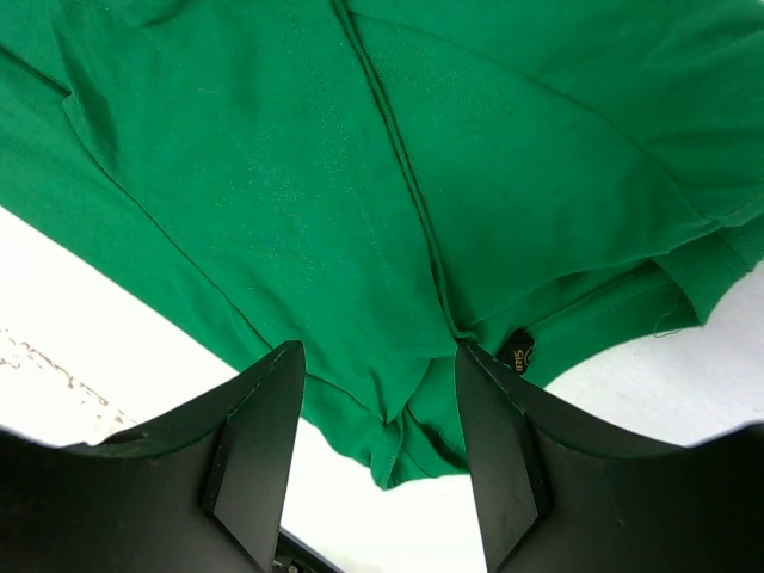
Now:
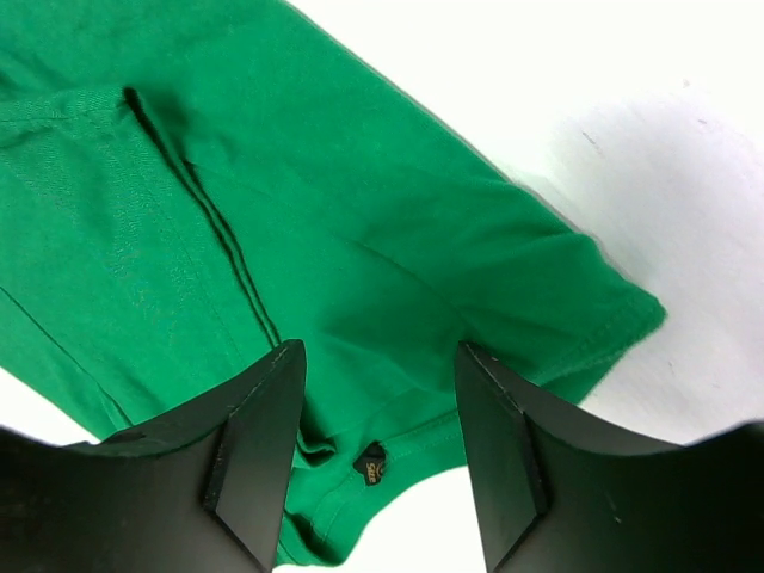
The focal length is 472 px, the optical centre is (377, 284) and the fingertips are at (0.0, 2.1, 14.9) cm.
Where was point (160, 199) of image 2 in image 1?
[316, 59]
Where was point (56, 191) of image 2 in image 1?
[203, 68]
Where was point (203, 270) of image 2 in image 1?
[355, 138]
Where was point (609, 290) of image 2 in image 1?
out of view
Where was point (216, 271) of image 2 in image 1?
[369, 138]
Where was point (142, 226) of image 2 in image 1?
[292, 97]
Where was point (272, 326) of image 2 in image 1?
[422, 199]
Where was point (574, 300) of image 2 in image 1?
out of view
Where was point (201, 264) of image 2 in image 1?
[353, 131]
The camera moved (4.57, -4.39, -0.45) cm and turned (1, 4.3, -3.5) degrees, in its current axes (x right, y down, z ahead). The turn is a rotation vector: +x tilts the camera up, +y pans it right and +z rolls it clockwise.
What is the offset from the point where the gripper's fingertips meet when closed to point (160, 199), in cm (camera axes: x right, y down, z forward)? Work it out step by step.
Match in image 1: (316, 59)
Lens distortion: small
Corrected for the turn = (316, 59) rotated by (-1, -4.3, 3.5) degrees = (294, 62)
Shift in y = 62 - 199 = -137 px
Pixels from centre = 62 - 284 = -222 px
Depth = (focal length · move down - pixels from centre · move ahead) / shift = (472 · (-4.39) - (-222) · (-0.45)) / (-137) = (-2072.08 - 99.9) / (-137) = -2171.98 / (-137) = 15.9 cm
Right of the camera = (x - centre x) · depth / focal length = (160 - 377) · 15.9 / 472 = -7.3 cm
Down from the camera = (y - centre y) · depth / focal length = (199 - 284) · 15.9 / 472 = -2.9 cm
Offset = (right, down, depth) - fingertips = (-7.3, -2.9, 15.9) - (0.0, 2.1, 14.9) = (-7.3, -5.0, 1.0) cm
Is that point where the fingertips would close? no
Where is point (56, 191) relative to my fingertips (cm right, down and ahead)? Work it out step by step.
Match in image 1: (203, 68)
Lens distortion: small
Corrected for the turn = (203, 68) rotated by (-1, -4.3, 3.5) degrees = (177, 60)
Shift in y = 60 - 191 = -131 px
Pixels from centre = 60 - 284 = -224 px
Depth = (focal length · move down - pixels from centre · move ahead) / shift = (472 · (-4.39) - (-224) · (-0.45)) / (-131) = (-2072.08 - 100.8) / (-131) = -2172.88 / (-131) = 16.6 cm
Right of the camera ≈ -11.5 cm
Down from the camera ≈ -3.3 cm
Offset = (right, down, depth) - fingertips = (-11.5, -3.3, 16.6) - (0.0, 2.1, 14.9) = (-11.5, -5.4, 1.7) cm
Is that point where the fingertips would close? no
